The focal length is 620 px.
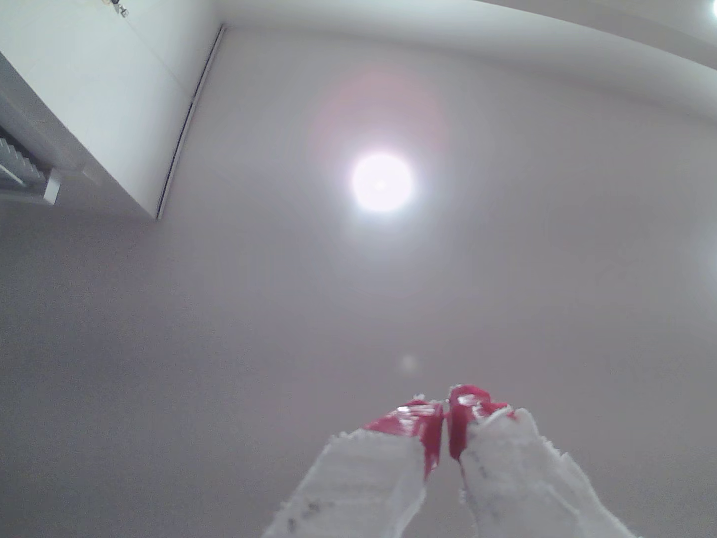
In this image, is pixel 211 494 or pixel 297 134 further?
pixel 297 134

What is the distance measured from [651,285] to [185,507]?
890 mm

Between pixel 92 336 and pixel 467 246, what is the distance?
0.667m

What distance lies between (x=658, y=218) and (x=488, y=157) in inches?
13.43

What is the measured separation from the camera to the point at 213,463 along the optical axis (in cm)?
92.6

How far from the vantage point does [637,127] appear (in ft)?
3.479

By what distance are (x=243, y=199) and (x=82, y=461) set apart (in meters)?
0.552

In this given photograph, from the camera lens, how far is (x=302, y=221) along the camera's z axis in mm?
1016

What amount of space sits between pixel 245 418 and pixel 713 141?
3.440 ft

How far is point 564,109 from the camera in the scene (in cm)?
106.6

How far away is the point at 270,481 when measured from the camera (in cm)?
91.8

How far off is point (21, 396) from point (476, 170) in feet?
3.072

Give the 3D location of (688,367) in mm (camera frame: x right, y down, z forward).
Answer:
(587, 175, 951)

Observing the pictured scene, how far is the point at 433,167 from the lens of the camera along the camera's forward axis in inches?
40.77

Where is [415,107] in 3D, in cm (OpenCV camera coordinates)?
(9.9, -28.8, 106.3)

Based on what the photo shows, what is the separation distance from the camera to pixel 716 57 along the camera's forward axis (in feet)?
2.987

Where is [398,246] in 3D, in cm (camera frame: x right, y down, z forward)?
(6.4, -3.7, 100.3)

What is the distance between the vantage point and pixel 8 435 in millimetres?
939

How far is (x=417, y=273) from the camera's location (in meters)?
0.993
